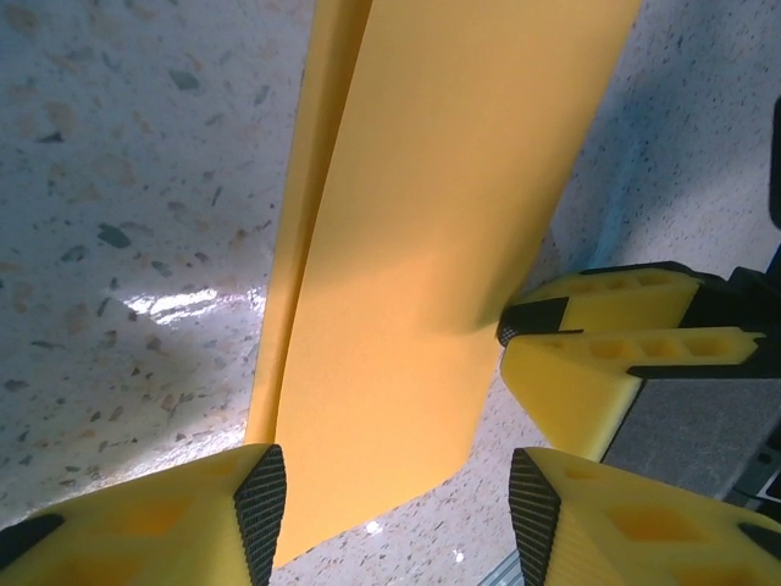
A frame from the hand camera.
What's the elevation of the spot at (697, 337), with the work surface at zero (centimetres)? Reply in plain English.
Measured up from the work surface, the spot at (697, 337) is at 5.5 centimetres.
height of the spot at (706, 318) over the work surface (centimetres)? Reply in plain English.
Relative to the work surface, the height of the spot at (706, 318) is 4.8 centimetres.
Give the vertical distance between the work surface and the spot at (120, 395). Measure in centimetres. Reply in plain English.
Measured up from the work surface, the spot at (120, 395) is at 0.0 centimetres.
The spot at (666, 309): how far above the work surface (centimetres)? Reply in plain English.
Measured up from the work surface, the spot at (666, 309) is at 3.8 centimetres.
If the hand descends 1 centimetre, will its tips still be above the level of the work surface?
Yes
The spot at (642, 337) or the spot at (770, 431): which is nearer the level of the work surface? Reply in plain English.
Of the spot at (642, 337) and the spot at (770, 431), the spot at (642, 337) is lower.
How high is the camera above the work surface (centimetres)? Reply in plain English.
The lens's height over the work surface is 8.0 centimetres.
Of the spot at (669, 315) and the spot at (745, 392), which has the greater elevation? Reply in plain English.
The one that's higher is the spot at (745, 392).
